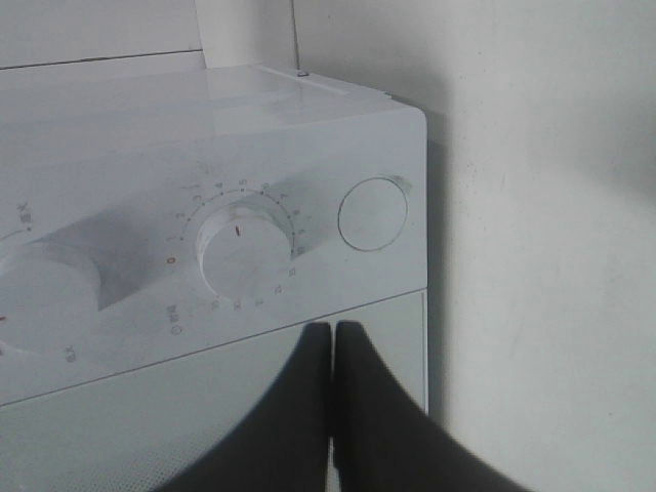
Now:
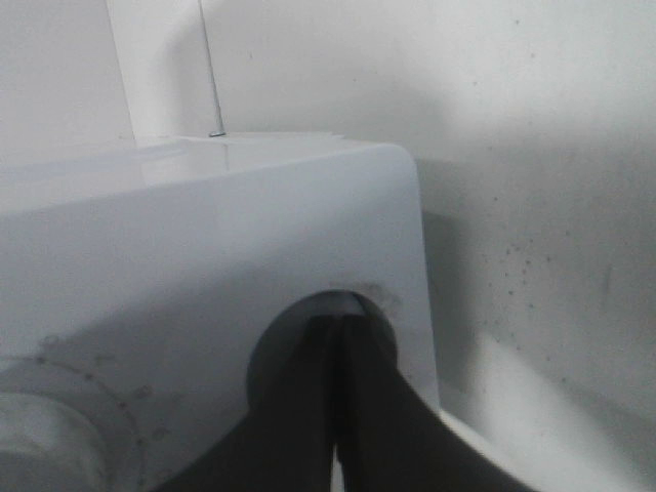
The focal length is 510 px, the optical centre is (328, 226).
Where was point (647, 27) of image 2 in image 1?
[522, 73]
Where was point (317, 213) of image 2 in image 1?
[375, 140]
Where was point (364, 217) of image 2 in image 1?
[397, 143]
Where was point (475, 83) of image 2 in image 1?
[460, 78]
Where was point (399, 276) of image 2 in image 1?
[411, 173]
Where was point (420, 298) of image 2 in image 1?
[421, 185]
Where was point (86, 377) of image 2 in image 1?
[277, 202]
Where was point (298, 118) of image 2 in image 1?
[361, 69]
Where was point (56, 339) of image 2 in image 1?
[268, 185]
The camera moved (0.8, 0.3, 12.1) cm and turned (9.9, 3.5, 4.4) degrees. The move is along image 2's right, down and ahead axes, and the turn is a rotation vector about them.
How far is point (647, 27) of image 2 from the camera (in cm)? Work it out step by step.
Match in image 1: (522, 73)
Lens distortion: small
With the camera's turn undone = (522, 73) rotated by (-9.9, -3.5, -4.4) degrees = (472, 155)
Parallax in x = 472 − 647 = -175 px
Pixels from centre = 472 − 328 = 144 px
Depth = (focal length × move right − pixels from centre × move ahead) / parallax = (510 × 0.8 − 144 × 12.1) / (-175) = (408 − 1742.4) / (-175) = -1334.4 / (-175) = 7.6 cm
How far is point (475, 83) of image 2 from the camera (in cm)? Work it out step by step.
Match in image 1: (460, 78)
Lens distortion: small
With the camera's turn undone = (460, 78) rotated by (-9.9, -3.5, -4.4) degrees = (415, 163)
Parallax in y = 163 − 83 = 80 px
Pixels from centre = 163 − 226 = -63 px
Depth = (focal length × move down − pixels from centre × move ahead) / parallax = (510 × 0.3 − (-63) × 12.1) / 80 = (153 − (-762.3)) / 80 = 915.3 / 80 = 11.4 cm
